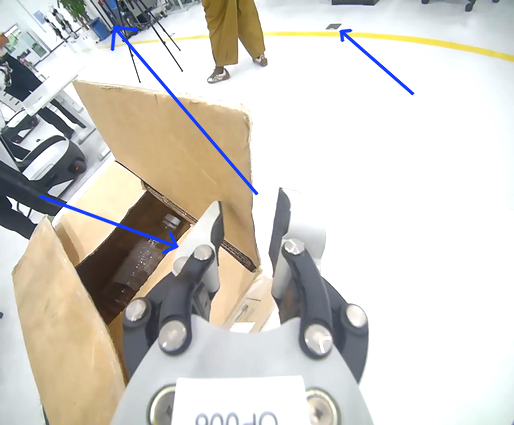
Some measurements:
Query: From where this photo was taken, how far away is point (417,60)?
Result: 1.226 m
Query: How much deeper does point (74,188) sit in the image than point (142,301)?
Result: 1.718 m
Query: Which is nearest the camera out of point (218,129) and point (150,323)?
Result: Point (150,323)
